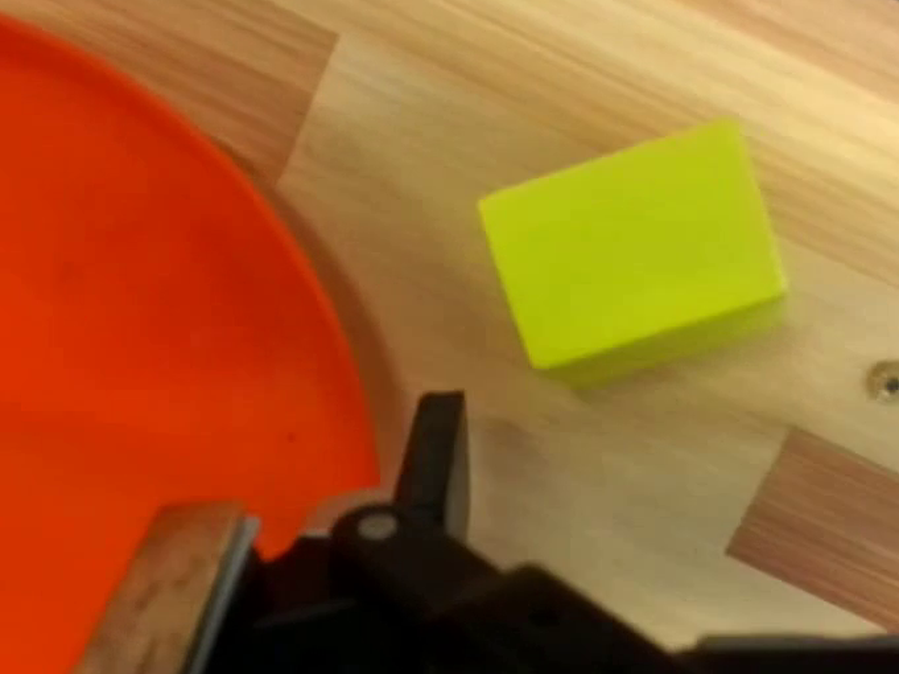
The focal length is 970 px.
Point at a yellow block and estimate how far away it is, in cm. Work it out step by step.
Pixel: (631, 245)
Edges: (509, 300), (766, 217)
Size in pixels = sqrt((766 - 509)^2 + (300 - 217)^2) = 270 px
Physical size: about 4.1 cm
Distance = focal length * physical size / size in pixels = 970 * 4.1 / 270 = 14.7 cm
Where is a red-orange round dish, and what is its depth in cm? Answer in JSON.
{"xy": [38, 350], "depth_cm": 19.7}
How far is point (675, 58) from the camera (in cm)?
18.4
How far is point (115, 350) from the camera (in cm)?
19.6
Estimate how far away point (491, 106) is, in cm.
18.7
